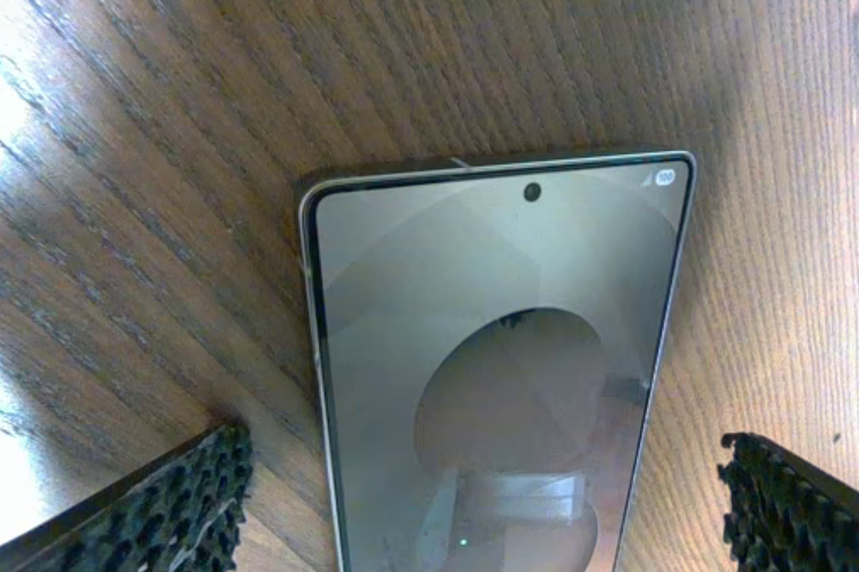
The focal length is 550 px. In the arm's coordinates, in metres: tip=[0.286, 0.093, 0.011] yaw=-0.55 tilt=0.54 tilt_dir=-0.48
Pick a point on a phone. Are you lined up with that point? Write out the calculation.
Phone: at (489, 265)
Spot straight below the gripper: (438, 399)
Error right in the image ≈ 0.010 m
Error up in the image ≈ 0.027 m
Image right, in the arm's axes = (cos(yaw), sin(yaw)) = (cos(-0.55), sin(-0.55)) = (0.853, -0.523)
Image up, in the arm's axes = (-sin(yaw), cos(yaw)) = (0.523, 0.853)
Move = error right × image right + error up × image up = 0.010 × (0.853, -0.523) + 0.027 × (0.523, 0.853) = (0.023, 0.018) m
Target = tip + move = (0.286, 0.093) + (0.023, 0.018) = (0.309, 0.111) m
Distance to move = √(0.023² + 0.018²) = 0.029 m
Lined up (within 0.02 m)? 0.029 ≥ 0.02, so no
